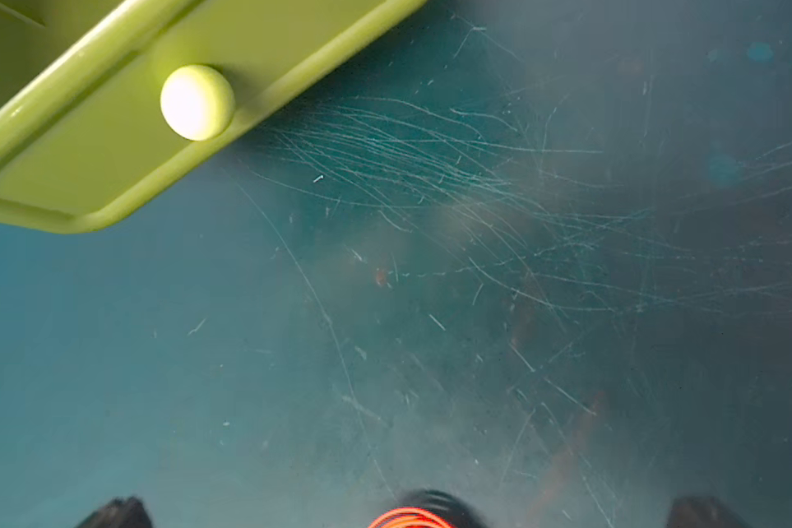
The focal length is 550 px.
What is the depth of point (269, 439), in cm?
25.5
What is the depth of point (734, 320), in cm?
18.6
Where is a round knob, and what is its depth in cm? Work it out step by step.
Location: (199, 96)
Edge pixels: (160, 103), (234, 103)
Size in the image = 234 - 160 = 74 px
True size ≈ 2.4 cm
Distance = focal length · true size / size in the image = 550 · 2.4 / 74 = 17.8 cm
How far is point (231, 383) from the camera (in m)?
0.275
